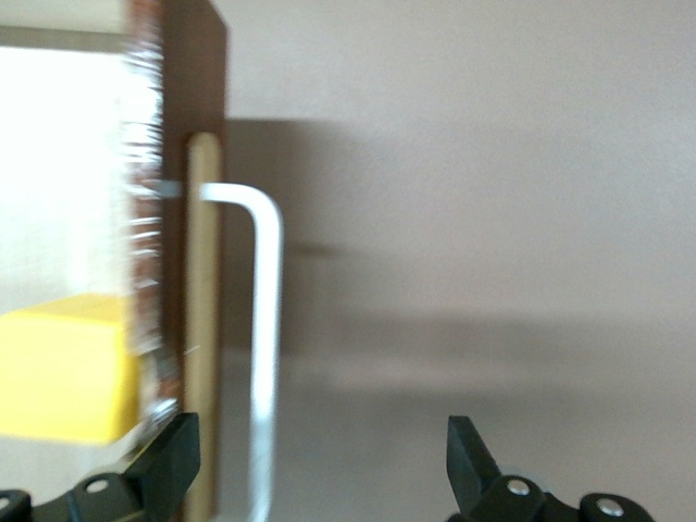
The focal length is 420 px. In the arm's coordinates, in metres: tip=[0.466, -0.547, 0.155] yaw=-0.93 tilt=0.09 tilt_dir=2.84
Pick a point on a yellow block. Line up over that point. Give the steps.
Yellow block: pixel (69, 370)
Going straight down, the gripper lands at: (353, 315)
Gap right in the picture ~ -0.102 m
Gap up in the picture ~ 0.022 m (as if seen from straight overhead; perspective puts the point's pixel below the landing spot)
Picture right, in the arm's axes = (cos(yaw), sin(yaw)) = (cos(-0.93), sin(-0.93)) = (0.598, -0.802)
Picture up, in the arm's axes = (-sin(yaw), cos(yaw)) = (0.802, 0.598)
Move = gap right * picture right + gap up * picture up = -0.102 * (0.598, -0.802) + 0.022 * (0.802, 0.598) = (-0.043, 0.095) m
New position = tip + move = (0.466, -0.547) + (-0.043, 0.095) = (0.423, -0.452) m
Distance to move = sqrt((-0.043)**2 + 0.095**2) = 0.104 m
Already lined up (within 0.02 m)? 0.104 >= 0.02, so no
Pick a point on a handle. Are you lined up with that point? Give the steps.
Handle: pixel (259, 206)
Going straight down, the gripper lands at: (353, 315)
Gap right in the picture ~ -0.027 m
Gap up in the picture ~ 0.085 m
Picture right, in the arm's axes = (cos(yaw), sin(yaw)) = (cos(-0.93), sin(-0.93)) = (0.598, -0.802)
Picture up, in the arm's axes = (-sin(yaw), cos(yaw)) = (0.802, 0.598)
Move = gap right * picture right + gap up * picture up = -0.027 * (0.598, -0.802) + 0.085 * (0.802, 0.598) = (0.052, 0.072) m
New position = tip + move = (0.466, -0.547) + (0.052, 0.072) = (0.518, -0.475) m
Distance to move = sqrt(0.052**2 + 0.072**2) = 0.089 m
Lined up (within 0.02 m)? 0.089 >= 0.02, so no
